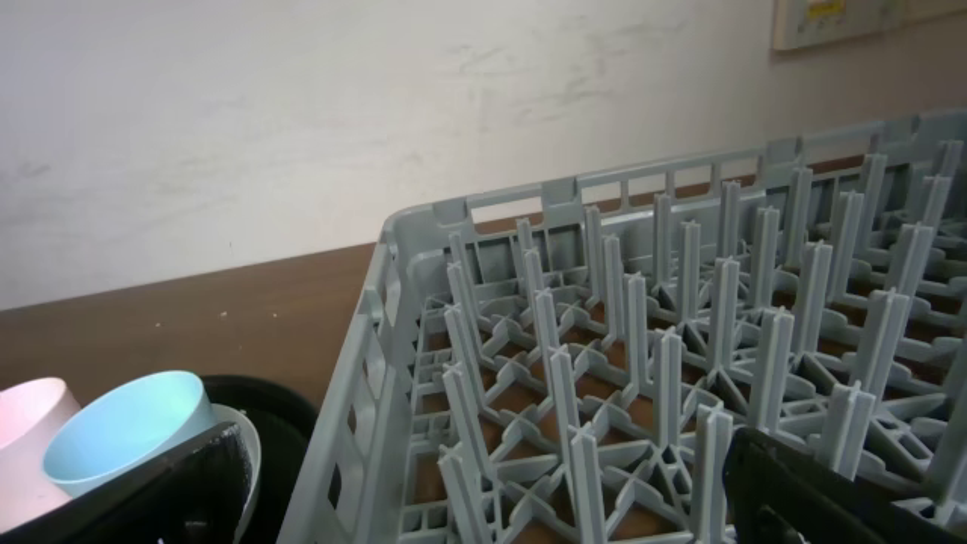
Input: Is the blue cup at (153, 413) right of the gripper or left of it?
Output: I'm going with left.
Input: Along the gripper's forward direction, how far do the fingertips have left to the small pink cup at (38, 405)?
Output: Roughly 164 mm.
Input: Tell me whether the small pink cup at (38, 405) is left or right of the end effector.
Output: I'm going with left.
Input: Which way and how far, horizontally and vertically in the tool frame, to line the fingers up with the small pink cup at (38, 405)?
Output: It's 273 mm to the left and 129 mm down in the gripper's frame.
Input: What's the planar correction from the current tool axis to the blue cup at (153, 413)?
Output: The sideways and vertical offset from the gripper's axis to the blue cup at (153, 413) is 193 mm to the left and 124 mm down.
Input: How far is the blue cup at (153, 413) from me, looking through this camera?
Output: 286 mm.
